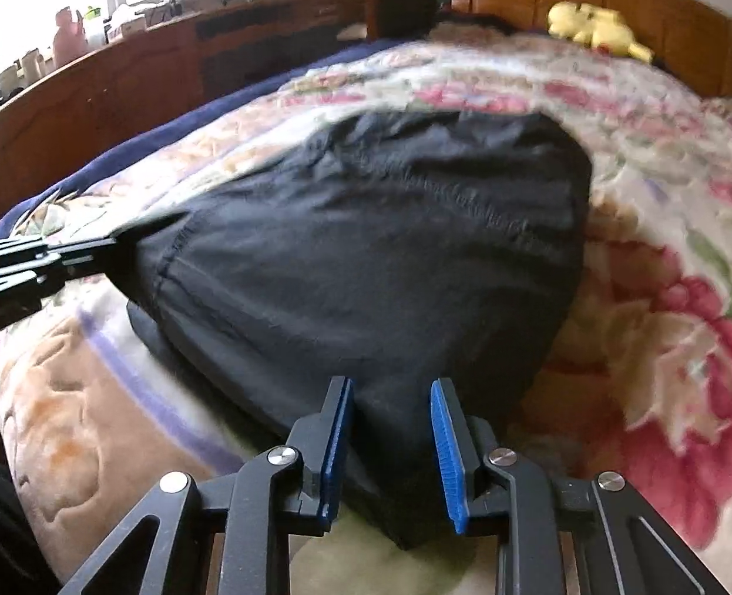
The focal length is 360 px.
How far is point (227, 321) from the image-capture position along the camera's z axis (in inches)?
5.94

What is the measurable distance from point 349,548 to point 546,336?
136 mm

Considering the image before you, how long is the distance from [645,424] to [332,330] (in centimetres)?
20.2

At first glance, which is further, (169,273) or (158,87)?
(158,87)

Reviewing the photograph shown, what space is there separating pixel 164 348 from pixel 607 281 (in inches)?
13.41

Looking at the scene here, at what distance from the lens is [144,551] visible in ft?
0.162

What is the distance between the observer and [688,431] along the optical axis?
0.157m

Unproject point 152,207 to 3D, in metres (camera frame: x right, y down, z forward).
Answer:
(-0.253, -0.105, 0.367)

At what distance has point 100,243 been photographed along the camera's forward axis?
0.535 ft

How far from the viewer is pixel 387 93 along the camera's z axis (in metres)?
0.599

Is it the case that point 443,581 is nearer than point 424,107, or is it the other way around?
point 443,581

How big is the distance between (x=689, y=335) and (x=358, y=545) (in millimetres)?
288

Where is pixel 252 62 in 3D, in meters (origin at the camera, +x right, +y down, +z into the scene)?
(-0.447, -0.883, 1.122)

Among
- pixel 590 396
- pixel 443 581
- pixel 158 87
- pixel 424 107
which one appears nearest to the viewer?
pixel 443 581

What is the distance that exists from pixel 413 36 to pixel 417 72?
551 millimetres

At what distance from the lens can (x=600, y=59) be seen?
914 millimetres

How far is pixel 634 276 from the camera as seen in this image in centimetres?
26.0

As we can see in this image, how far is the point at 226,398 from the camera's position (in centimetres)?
19.7

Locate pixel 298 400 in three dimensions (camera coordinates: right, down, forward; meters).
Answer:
(-0.026, 0.039, 0.133)

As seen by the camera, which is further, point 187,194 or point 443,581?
point 187,194

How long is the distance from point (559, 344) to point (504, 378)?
0.111 metres

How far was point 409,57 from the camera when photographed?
2.693 feet

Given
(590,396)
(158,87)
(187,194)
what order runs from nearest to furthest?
(590,396) < (187,194) < (158,87)
